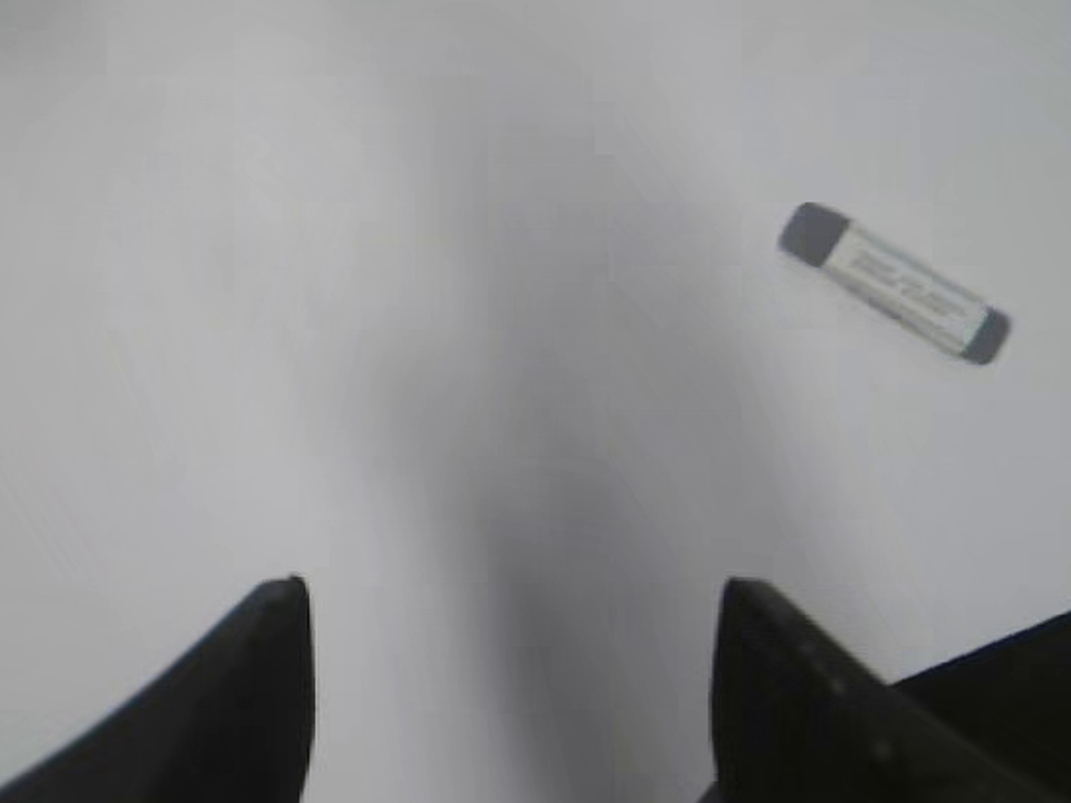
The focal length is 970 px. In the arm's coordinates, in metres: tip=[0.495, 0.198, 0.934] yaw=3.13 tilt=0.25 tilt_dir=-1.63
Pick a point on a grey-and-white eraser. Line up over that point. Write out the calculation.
Grey-and-white eraser: at (939, 310)
Spot straight below the gripper: (492, 436)
Offset right in the image ≈ 0.122 m
Offset up in the image ≈ 0.036 m
Image right, in the arm's axes = (cos(yaw), sin(yaw)) = (cos(3.13), sin(3.13)) = (-1.000, 0.012)
Image up, in the arm's axes = (-sin(yaw), cos(yaw)) = (-0.012, -1.000)
Move = offset right · image right + offset up · image up = 0.122 · (-1.000, 0.012) + 0.036 · (-0.012, -1.000) = (-0.122, -0.035) m
New position = tip + move = (0.495, 0.198) + (-0.122, -0.035) = (0.373, 0.163) m
Length of the move = √((-0.122)² + (-0.035)²) = 0.127 m
Lined up before moving (within 0.02 m)? 0.127 ≥ 0.02, so no
